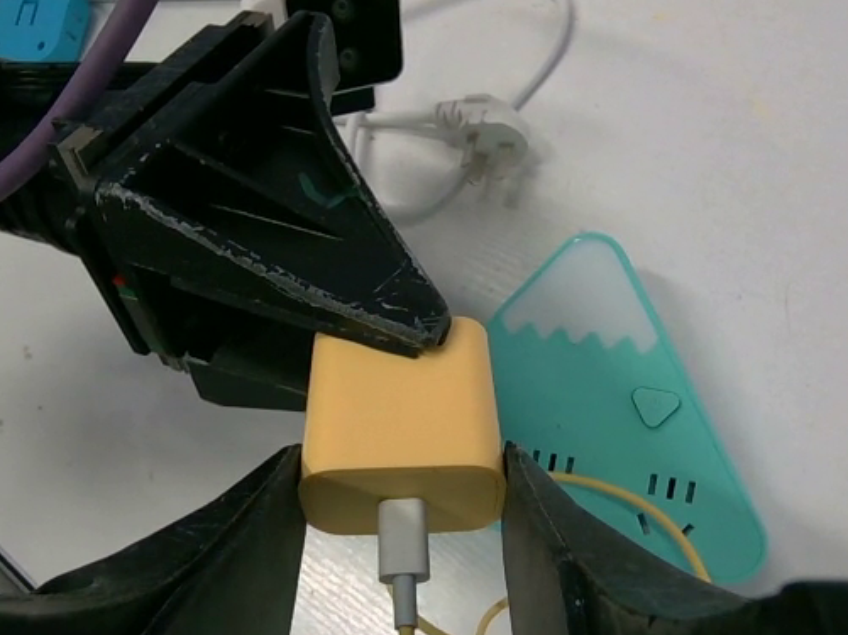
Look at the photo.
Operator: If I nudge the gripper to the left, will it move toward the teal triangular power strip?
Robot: No
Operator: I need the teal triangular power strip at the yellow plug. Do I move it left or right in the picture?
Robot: Left
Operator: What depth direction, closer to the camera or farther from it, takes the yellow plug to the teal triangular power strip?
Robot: Farther
